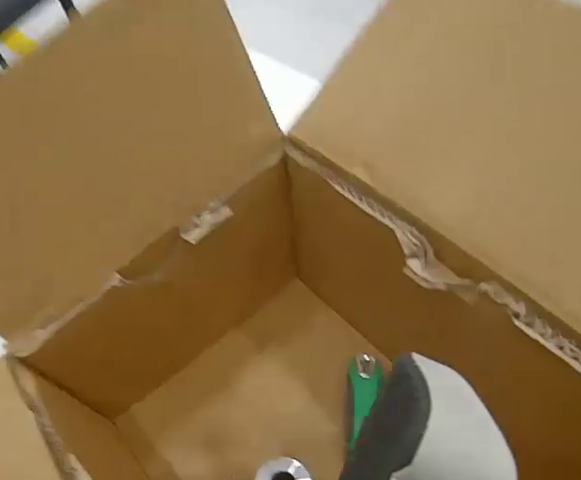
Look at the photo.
### Using depth, how far is the open cardboard box at x=536, y=408 from the point at x=111, y=157? No need to be exact. Use a full sentence.
A string stretched from the open cardboard box at x=536, y=408 to the point at x=111, y=157 would measure 276 mm.

### Along the viewing direction, how far away is the open cardboard box at x=536, y=408? No need to be exact. Use a full sentence.
Relative to the camera, the open cardboard box at x=536, y=408 sits at a depth of 261 mm.

### how far between the point at x=23, y=373 and the point at x=323, y=391
No need to be exact. Use a full sentence.
The point at x=323, y=391 lies at a distance from the point at x=23, y=373 of about 230 mm.

### How far does the point at x=490, y=105 lie from the point of view of this shot? No need to be exact. Use a full sentence.
Judging by eye, the point at x=490, y=105 is 273 mm from the camera.

### What's the z-distance of the point at x=111, y=157 from the camera? No need to be exact. Use a full sentence.
From where the picture was taken, the point at x=111, y=157 is about 271 mm away.

